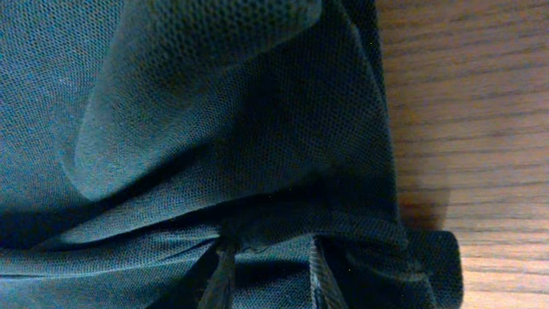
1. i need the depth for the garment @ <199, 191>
8.6 cm
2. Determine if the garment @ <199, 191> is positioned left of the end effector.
Yes
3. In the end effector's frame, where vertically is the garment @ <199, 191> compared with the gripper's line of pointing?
2.4 cm up
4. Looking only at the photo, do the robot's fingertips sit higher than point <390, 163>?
No
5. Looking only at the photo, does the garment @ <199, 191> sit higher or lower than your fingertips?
Higher
